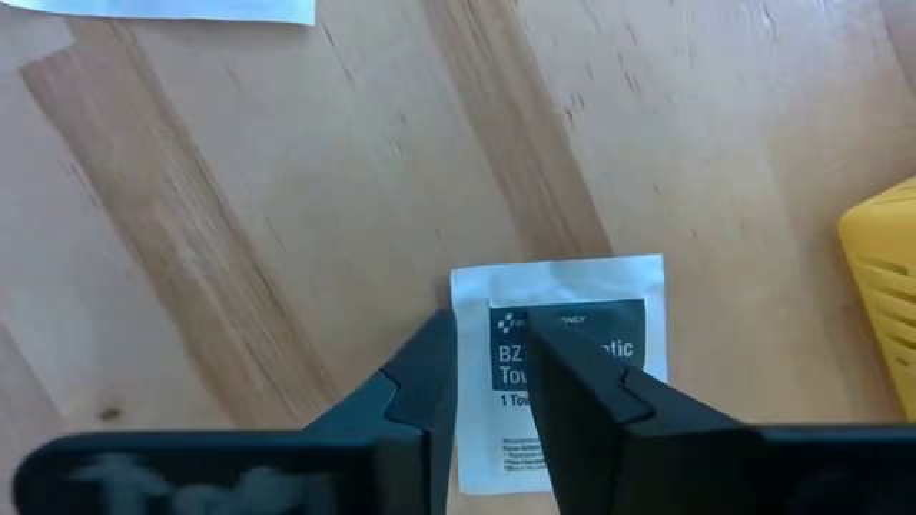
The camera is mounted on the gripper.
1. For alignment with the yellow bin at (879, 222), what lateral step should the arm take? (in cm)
7.4 centimeters right
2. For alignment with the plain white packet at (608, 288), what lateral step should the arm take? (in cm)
2.2 centimeters right
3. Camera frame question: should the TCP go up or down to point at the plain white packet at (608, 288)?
up
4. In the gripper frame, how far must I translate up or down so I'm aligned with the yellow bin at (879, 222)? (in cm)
2.9 centimeters up
